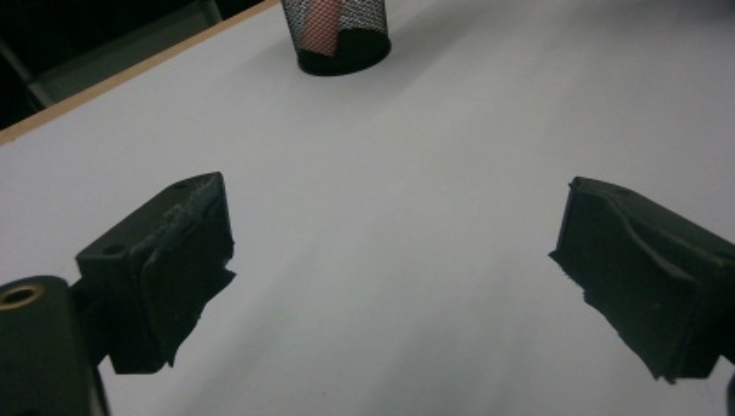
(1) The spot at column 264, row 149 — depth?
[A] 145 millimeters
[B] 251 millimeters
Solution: B
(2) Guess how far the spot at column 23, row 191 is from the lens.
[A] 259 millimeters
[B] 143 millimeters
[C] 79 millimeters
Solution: A
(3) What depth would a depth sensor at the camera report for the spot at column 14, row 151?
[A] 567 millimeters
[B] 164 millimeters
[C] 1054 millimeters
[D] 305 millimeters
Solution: D
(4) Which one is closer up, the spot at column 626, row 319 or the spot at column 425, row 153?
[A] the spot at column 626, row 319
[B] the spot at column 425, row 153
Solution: A
